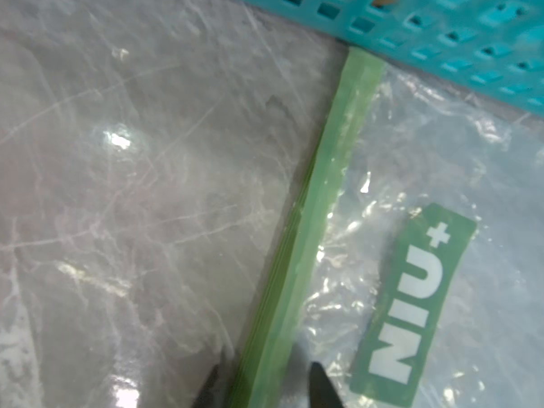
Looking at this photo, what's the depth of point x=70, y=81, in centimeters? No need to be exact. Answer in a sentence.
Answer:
Point x=70, y=81 has a depth from the camera of 9 cm.
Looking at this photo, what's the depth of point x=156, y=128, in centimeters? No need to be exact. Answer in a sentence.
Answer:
Point x=156, y=128 has a depth from the camera of 10 cm.
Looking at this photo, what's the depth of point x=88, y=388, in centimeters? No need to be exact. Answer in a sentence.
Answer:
Point x=88, y=388 has a depth from the camera of 9 cm.
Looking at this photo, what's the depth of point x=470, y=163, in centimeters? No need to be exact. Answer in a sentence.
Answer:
Point x=470, y=163 has a depth from the camera of 11 cm.
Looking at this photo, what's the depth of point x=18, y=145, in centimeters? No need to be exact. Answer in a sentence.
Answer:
Point x=18, y=145 has a depth from the camera of 9 cm.
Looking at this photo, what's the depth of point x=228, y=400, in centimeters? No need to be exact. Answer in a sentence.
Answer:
Point x=228, y=400 has a depth from the camera of 10 cm.
